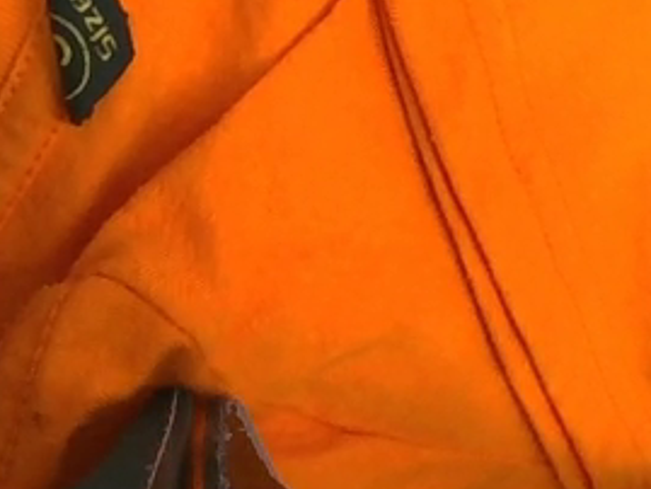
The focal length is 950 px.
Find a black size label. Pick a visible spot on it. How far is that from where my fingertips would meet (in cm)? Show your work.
Where the fingertips would meet: at (198, 413), depth: about 14.8 cm
Black size label: at (93, 37), depth: about 12.6 cm
Forward = object depth - fingertip depth = 12.6 - 14.8 = -2.2 cm
Right of the fingertips: about -1.3 cm
Down from the fingertips: about -5.4 cm
Straight-line distance = sqrt(forward^2 + right^2 + down^2) = sqrt((-2.2)^2 + (-1.3)^2 + (-5.4)^2) = 6.0 cm
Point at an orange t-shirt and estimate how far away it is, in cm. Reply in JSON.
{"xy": [550, 141], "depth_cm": 16.7}
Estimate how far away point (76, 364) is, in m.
0.126
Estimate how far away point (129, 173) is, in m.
0.141
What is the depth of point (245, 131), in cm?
14.2
